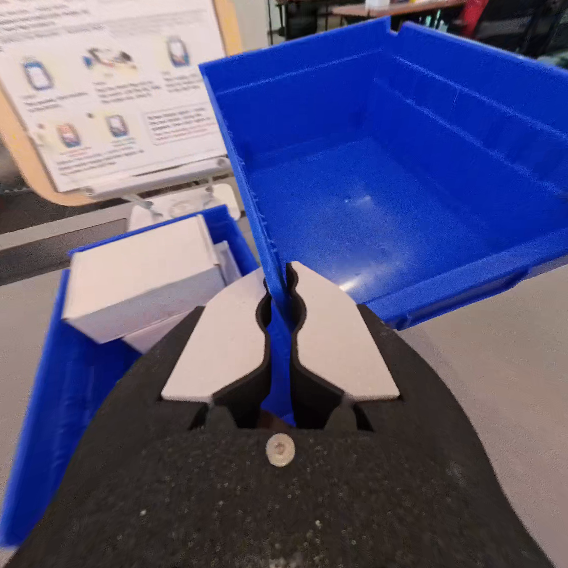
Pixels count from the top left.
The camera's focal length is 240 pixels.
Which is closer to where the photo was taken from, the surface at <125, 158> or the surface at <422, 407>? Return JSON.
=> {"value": "surface at <422, 407>"}
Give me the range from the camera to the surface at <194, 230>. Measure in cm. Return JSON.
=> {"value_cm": 30.0}
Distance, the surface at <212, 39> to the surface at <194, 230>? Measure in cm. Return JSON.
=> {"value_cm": 27.9}
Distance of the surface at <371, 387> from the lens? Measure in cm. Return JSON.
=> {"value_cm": 6.5}
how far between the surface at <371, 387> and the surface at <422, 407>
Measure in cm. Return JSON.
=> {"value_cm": 1.3}
